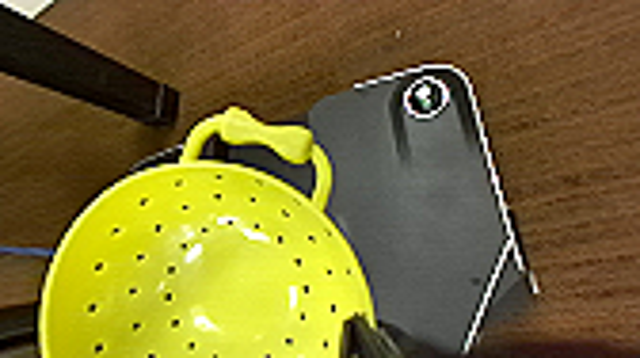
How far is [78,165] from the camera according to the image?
1050 millimetres

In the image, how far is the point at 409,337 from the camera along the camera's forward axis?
1.278 ft

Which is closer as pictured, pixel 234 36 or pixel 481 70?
pixel 481 70

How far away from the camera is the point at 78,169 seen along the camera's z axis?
1048 mm

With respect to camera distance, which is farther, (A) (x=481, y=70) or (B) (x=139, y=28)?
(B) (x=139, y=28)

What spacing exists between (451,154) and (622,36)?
0.385m

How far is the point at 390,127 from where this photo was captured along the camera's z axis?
466mm

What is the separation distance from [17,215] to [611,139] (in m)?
1.604

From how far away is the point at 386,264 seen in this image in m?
0.421

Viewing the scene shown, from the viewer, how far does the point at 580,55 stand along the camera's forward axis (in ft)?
1.912

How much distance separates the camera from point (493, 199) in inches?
15.50

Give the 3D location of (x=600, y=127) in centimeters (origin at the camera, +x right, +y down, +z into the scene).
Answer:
(46.0, -8.4, 56.2)

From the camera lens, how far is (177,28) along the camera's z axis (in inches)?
38.14

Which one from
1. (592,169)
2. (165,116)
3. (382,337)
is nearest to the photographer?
(382,337)

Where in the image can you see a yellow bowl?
(203, 272)

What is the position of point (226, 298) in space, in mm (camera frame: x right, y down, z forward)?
(-38, 50, 142)

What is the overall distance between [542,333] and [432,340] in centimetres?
28.7

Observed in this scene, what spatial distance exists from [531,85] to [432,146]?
0.327 meters
